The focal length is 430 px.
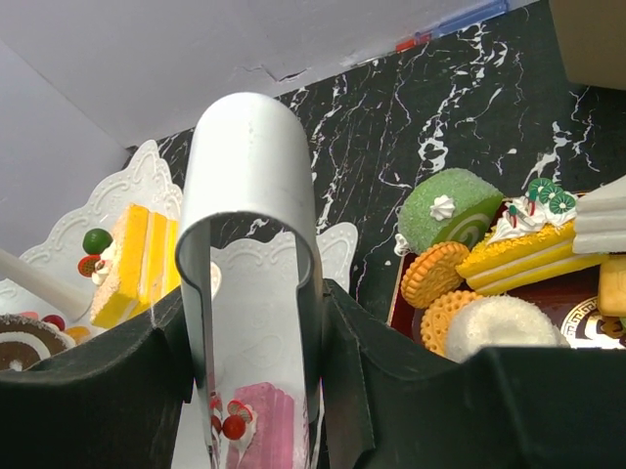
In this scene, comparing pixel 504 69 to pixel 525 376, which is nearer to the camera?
pixel 525 376

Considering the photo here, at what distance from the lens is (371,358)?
0.08m

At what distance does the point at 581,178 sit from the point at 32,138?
0.75 m

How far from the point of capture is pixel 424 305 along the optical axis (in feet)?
0.88

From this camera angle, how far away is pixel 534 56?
38.0cm

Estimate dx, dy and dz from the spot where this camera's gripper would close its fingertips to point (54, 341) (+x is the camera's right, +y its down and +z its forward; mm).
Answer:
(-111, 35, 55)

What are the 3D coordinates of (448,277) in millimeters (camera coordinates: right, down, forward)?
(82, 26, 266)

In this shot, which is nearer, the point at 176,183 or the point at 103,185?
the point at 103,185

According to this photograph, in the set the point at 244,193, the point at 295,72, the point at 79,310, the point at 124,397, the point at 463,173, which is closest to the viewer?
the point at 124,397

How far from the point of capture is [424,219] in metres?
0.26

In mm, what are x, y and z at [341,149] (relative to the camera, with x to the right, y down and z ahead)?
(29, -88, 442)

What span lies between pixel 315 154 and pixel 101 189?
8.89 inches

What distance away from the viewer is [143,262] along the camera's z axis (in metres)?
0.20

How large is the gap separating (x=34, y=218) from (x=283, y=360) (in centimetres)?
55.5

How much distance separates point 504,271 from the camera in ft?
0.83

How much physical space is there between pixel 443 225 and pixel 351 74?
1.076ft

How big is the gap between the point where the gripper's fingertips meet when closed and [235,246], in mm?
257

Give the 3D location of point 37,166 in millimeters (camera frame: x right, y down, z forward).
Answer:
(-455, -112, 663)

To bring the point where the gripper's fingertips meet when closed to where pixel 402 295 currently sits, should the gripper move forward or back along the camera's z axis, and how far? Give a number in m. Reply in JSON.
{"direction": "forward", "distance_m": 0.119}

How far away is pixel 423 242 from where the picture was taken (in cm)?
26.5

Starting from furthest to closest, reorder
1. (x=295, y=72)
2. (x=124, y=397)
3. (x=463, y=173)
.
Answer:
(x=295, y=72) > (x=463, y=173) > (x=124, y=397)

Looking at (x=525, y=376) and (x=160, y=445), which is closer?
(x=525, y=376)

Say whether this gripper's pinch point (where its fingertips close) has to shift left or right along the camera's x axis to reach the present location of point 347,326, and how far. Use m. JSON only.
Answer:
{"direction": "right", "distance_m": 0.027}

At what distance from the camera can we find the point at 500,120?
356 millimetres

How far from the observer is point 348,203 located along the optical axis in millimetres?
388

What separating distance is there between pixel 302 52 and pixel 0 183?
0.50m

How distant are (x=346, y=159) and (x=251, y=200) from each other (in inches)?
13.69
